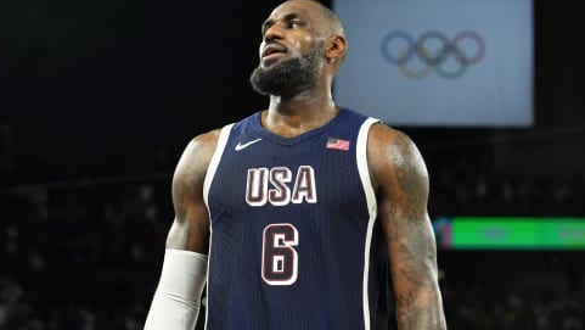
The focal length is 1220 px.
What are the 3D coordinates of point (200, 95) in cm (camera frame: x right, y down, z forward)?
(-229, -172, 3040)

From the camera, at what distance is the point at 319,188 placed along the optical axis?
3.61 metres

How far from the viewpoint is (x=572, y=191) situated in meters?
28.9

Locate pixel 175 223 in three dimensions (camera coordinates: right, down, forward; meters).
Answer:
(-0.36, 0.18, 3.82)

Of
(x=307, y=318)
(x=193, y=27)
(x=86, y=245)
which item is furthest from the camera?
(x=193, y=27)

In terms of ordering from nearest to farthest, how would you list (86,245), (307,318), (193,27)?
(307,318) → (86,245) → (193,27)

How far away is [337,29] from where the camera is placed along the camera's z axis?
3868mm

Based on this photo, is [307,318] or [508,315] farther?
[508,315]

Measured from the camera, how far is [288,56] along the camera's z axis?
148 inches

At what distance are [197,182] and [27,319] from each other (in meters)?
19.0

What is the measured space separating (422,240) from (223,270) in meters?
0.60

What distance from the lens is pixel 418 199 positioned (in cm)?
363

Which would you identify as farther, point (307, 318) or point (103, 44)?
point (103, 44)

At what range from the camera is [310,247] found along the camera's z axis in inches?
141

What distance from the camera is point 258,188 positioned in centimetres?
365

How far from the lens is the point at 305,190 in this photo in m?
3.62

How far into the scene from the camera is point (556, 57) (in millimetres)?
31506

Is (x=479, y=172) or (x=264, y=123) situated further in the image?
(x=479, y=172)

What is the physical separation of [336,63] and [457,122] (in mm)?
25596

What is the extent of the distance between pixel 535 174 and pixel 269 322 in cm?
2764

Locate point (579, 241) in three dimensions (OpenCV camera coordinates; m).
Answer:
(6.51, 1.74, 27.62)

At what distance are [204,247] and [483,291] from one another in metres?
25.0

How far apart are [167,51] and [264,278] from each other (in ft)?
89.0
